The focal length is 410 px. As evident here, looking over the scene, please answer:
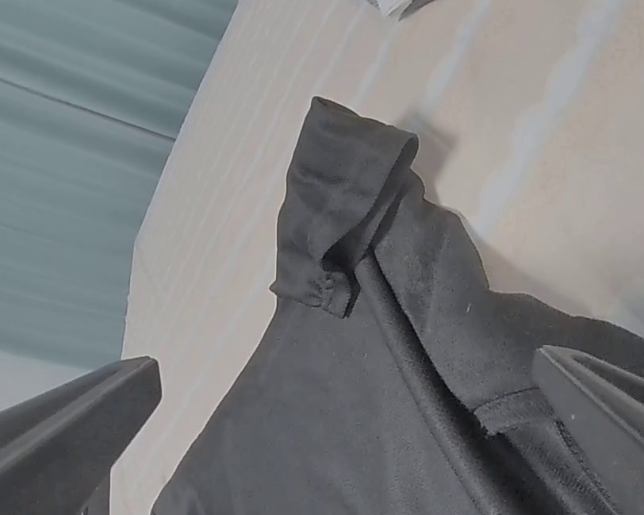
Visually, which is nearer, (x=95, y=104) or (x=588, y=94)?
(x=588, y=94)

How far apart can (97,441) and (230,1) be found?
4.692 feet

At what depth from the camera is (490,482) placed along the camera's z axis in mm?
138

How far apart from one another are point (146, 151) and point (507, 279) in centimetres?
156.5

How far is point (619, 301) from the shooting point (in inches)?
4.61

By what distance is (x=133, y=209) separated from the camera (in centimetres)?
163.3

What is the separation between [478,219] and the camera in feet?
0.570

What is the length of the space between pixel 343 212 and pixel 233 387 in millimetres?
213

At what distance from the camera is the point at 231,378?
375mm

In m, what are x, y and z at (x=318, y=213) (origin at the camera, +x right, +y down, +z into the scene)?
(-0.002, -0.022, 0.212)

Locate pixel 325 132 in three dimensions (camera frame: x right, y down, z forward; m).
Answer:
(0.002, -0.059, 0.190)

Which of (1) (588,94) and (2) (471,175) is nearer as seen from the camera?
(1) (588,94)

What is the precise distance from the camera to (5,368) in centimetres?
201.8

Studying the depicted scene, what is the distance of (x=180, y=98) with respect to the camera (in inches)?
53.83

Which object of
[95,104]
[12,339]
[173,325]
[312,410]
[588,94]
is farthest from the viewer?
[12,339]

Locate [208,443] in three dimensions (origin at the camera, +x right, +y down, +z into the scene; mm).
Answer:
(-102, 171, 366)

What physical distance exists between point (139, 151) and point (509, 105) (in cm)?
155.6

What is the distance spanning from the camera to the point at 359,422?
209mm

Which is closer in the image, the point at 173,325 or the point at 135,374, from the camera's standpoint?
the point at 135,374

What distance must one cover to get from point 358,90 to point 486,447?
0.798ft

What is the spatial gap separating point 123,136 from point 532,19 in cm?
154.6

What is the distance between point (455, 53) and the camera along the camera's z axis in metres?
0.202

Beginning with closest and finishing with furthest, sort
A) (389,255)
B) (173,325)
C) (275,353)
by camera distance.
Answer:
1. (389,255)
2. (275,353)
3. (173,325)
